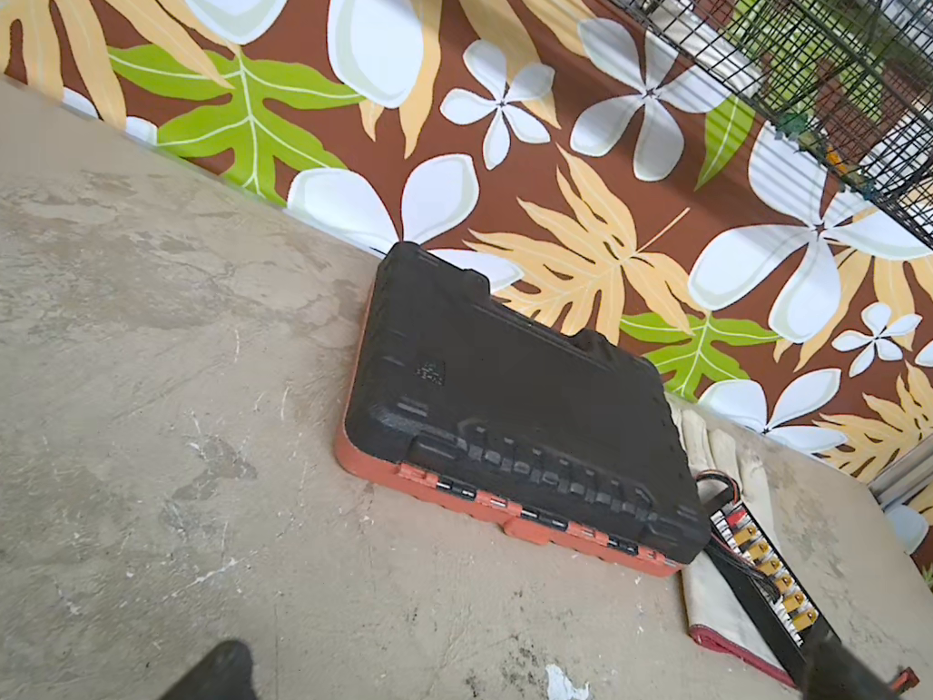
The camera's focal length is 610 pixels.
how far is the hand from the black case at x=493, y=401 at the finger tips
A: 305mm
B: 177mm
A: 305mm
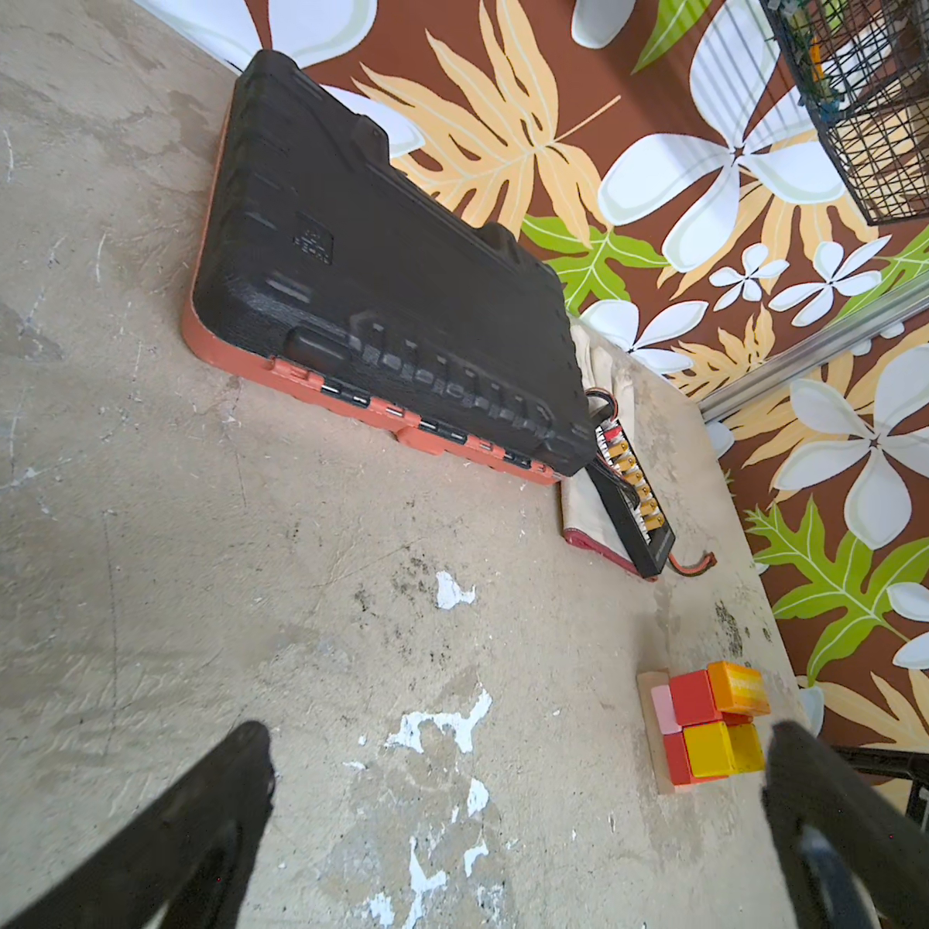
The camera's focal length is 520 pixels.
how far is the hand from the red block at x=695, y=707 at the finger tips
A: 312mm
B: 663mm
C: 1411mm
A: 312mm
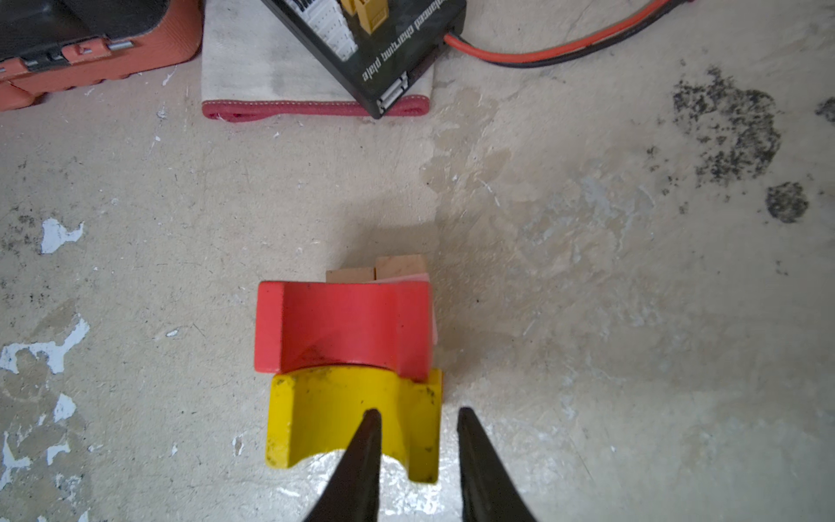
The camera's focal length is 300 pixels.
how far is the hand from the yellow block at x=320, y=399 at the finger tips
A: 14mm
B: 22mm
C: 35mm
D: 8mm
C: 35mm
